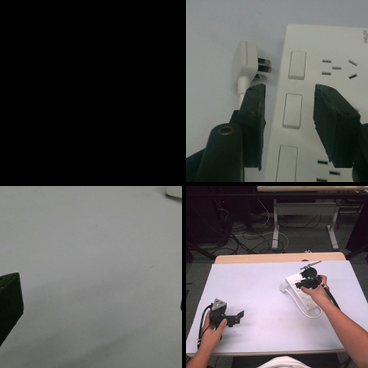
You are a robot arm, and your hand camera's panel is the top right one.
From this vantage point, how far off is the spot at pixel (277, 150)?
The camera is 147 mm from the spot at pixel (277, 150).
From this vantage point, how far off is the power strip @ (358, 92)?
The camera is 161 mm from the power strip @ (358, 92).
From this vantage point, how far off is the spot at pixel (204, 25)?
The camera is 233 mm from the spot at pixel (204, 25).
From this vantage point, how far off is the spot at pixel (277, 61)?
The camera is 206 mm from the spot at pixel (277, 61).
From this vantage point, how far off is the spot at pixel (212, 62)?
The camera is 211 mm from the spot at pixel (212, 62).
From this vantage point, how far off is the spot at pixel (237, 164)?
The camera is 58 mm from the spot at pixel (237, 164).
